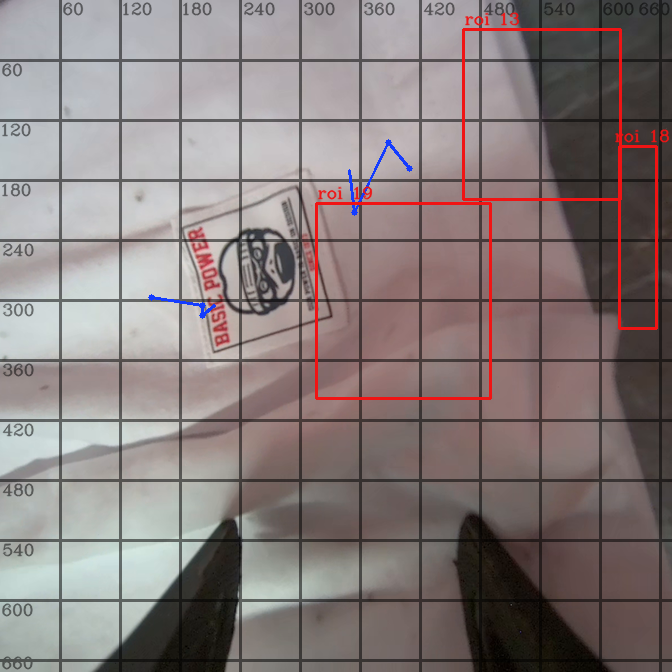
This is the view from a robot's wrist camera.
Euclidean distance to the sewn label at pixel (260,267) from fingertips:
0.07 m
